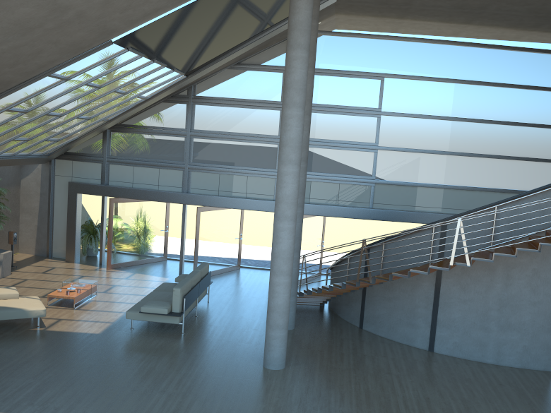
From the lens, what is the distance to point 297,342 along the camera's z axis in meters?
12.1

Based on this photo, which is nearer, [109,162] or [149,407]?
[149,407]

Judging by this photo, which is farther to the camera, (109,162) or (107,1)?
(109,162)

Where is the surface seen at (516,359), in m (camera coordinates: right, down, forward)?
(4.46, 2.83, 11.47)

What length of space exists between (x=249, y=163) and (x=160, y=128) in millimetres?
2618

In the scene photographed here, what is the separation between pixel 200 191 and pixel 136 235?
2521 millimetres

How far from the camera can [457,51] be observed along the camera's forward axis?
16.2m

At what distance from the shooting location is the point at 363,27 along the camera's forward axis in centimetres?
1738

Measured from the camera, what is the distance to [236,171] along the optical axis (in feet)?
54.7

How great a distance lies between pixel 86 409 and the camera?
28.2ft

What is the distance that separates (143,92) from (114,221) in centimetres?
409

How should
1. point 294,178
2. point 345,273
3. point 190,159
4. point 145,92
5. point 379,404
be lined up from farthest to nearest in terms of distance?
1. point 190,159
2. point 145,92
3. point 345,273
4. point 294,178
5. point 379,404

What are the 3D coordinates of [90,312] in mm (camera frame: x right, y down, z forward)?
(-3855, 2214, 13111)

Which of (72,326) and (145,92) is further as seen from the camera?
(145,92)

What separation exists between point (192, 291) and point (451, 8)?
8593mm

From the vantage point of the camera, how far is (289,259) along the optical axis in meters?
10.4

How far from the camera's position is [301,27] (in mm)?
9957

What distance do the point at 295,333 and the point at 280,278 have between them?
2672 millimetres

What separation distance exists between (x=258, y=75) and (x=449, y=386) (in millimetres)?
9426

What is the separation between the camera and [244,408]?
8.94m

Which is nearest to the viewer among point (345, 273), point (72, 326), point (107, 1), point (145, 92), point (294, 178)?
point (107, 1)

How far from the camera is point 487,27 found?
1607 cm

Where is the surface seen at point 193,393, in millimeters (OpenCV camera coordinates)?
(-1229, 2799, 9341)
